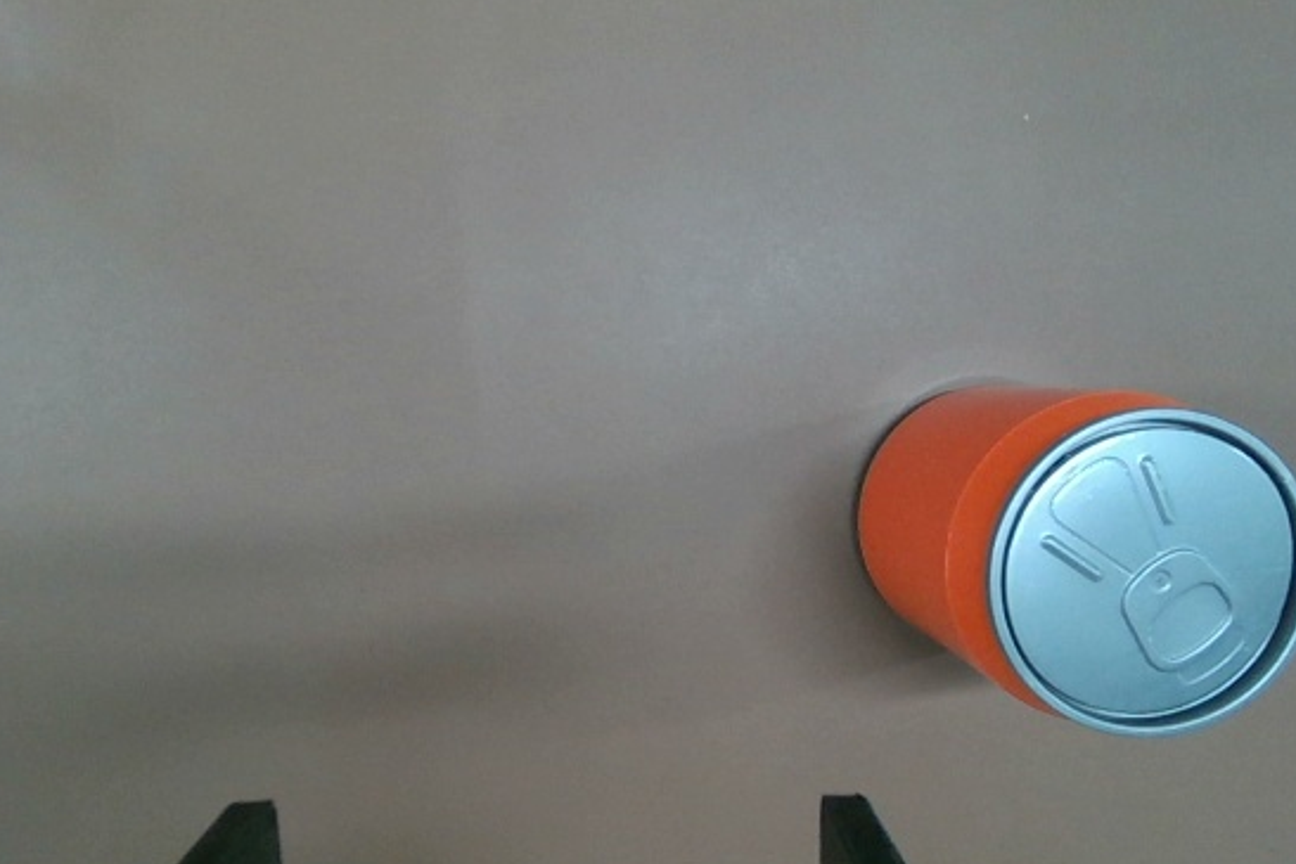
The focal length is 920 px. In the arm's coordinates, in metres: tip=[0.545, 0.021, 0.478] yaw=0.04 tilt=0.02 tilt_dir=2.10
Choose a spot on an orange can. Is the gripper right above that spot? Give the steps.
Orange can: pixel (1105, 545)
Going straight down, the gripper lands at: (597, 494)
Error right in the image ~ 0.253 m
Error up in the image ~ -0.006 m
Image right, in the arm's axes = (cos(yaw), sin(yaw)) = (cos(0.04), sin(0.04)) = (0.999, 0.040)
Image up, in the arm's axes = (-sin(yaw), cos(yaw)) = (-0.040, 0.999)
Move = error right * image right + error up * image up = 0.253 * (0.999, 0.040) + (-0.006) * (-0.040, 0.999) = (0.253, 0.004) m
Target = tip + move = (0.545, 0.021) + (0.253, 0.004) = (0.798, 0.025) m
Length of the move = sqrt(0.253**2 + 0.004**2) = 0.253 m
Lined up (within 0.02 m)? 0.253 >= 0.02, so no
